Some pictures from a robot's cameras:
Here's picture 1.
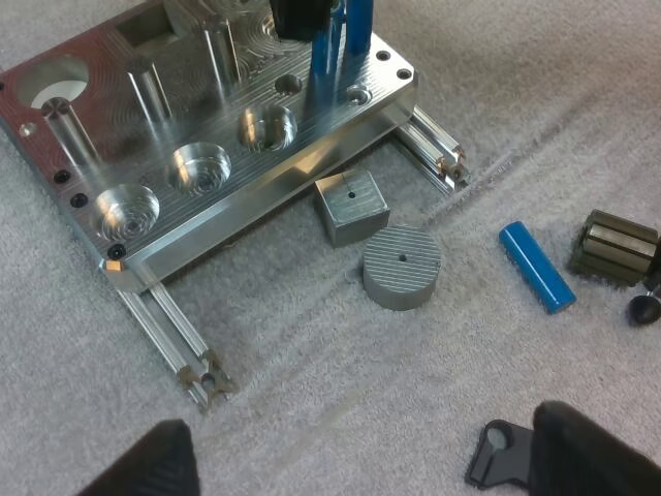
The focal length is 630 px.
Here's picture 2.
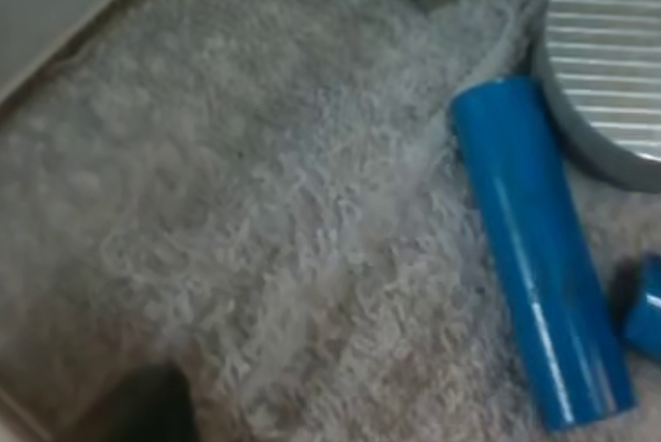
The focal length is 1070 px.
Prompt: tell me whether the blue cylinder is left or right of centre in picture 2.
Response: right

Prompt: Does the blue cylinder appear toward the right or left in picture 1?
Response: right

